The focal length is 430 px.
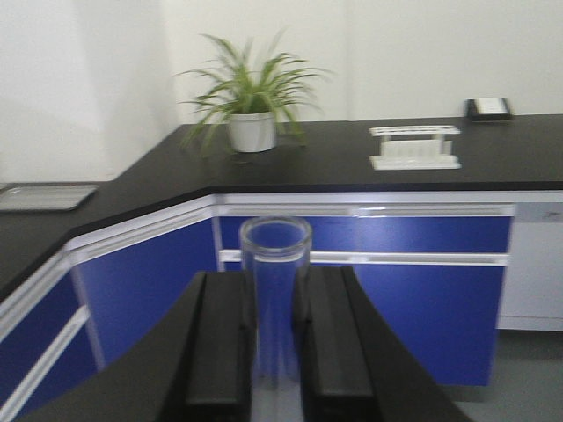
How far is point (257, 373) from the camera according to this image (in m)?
0.101

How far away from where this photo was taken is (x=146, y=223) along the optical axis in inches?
41.54

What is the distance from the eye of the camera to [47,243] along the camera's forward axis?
871 millimetres

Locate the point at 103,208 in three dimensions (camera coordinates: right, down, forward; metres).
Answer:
(-0.395, 0.036, 1.022)

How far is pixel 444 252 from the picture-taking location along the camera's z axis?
117.0 cm

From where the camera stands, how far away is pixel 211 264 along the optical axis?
48.45 inches

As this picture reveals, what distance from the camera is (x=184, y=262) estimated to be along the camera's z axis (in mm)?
1167

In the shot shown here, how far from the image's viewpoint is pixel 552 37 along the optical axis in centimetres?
158.1

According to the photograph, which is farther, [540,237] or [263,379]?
[540,237]

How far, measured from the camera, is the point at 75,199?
1.062 metres

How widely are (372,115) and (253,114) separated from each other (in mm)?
624

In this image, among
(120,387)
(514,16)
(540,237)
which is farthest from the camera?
(514,16)

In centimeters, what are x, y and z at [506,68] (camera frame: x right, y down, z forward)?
(87.4, -46.8, 163.5)

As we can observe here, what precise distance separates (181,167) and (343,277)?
1.211m

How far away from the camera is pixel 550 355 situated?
4.963 feet

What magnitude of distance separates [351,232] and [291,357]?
1093 millimetres

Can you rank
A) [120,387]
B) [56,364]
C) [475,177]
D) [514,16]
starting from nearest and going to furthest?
[120,387]
[56,364]
[475,177]
[514,16]

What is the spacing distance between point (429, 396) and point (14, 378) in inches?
36.19

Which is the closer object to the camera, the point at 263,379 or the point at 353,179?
the point at 263,379

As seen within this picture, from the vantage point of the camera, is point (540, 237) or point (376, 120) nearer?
point (540, 237)

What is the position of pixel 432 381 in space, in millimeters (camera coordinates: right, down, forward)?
(27, 31, 73)

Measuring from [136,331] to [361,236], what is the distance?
641mm

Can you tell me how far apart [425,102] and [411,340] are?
3.010 ft
